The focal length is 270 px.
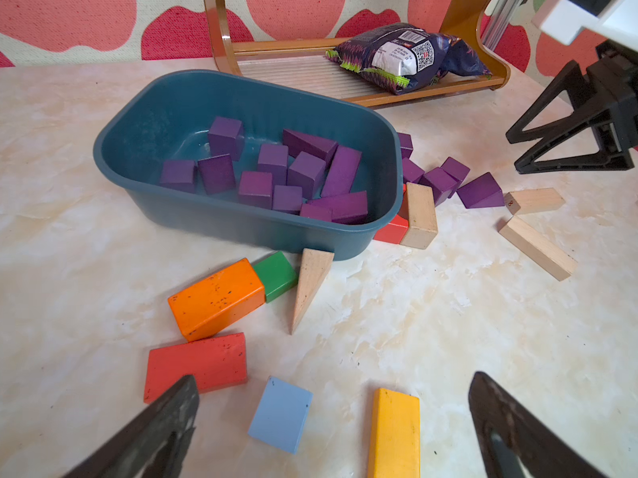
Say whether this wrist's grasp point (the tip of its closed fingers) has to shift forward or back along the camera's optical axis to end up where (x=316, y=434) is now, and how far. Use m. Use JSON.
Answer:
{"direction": "forward", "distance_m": 0.085}

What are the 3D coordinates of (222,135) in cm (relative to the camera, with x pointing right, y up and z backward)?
(-9.8, 10.0, -27.7)

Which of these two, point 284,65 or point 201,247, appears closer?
point 201,247

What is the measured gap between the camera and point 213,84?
10.86 inches

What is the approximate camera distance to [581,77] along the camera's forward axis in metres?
0.226

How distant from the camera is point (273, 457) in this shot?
172mm

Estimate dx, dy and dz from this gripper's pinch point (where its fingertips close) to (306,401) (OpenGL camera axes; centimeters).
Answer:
(-1.2, -4.3, -6.8)

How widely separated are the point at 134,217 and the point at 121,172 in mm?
44

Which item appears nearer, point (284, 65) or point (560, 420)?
point (560, 420)

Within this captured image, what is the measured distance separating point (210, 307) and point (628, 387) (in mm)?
351

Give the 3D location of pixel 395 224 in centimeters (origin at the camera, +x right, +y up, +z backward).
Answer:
(7.4, 1.3, -25.3)

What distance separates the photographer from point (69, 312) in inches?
8.00

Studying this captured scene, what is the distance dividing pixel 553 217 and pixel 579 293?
102mm

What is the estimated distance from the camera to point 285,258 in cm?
23.0

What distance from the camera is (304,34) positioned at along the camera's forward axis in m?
0.493

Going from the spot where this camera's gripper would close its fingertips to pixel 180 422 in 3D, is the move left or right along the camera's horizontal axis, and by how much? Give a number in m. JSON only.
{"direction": "left", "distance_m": 0.048}

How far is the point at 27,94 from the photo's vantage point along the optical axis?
1.066 feet

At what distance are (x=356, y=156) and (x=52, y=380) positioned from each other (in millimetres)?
299

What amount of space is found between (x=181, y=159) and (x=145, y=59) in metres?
0.263

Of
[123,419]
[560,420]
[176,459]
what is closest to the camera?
[176,459]

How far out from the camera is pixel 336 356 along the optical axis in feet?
0.683

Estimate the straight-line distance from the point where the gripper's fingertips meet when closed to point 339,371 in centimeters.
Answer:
11.6

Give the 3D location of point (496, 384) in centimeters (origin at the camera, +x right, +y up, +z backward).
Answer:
(5.5, -4.2, -8.2)

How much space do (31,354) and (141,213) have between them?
0.392ft

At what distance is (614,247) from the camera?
314 mm

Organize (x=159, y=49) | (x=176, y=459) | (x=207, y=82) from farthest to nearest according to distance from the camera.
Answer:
1. (x=159, y=49)
2. (x=207, y=82)
3. (x=176, y=459)

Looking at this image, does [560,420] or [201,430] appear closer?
[201,430]
